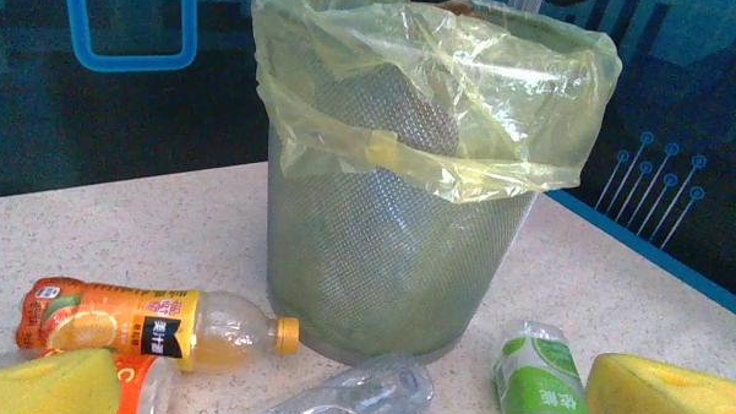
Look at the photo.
### Horizontally speaking, is the green bottle at column 540, row 392 between the orange bottle at column 162, row 331 and the left edge of the image?
A) yes
B) no
B)

### Leave the rightmost of the two items and take the other. Which one gets taken, the orange bottle at column 162, row 331 or the green bottle at column 540, row 392?
A) the orange bottle
B) the green bottle
A)

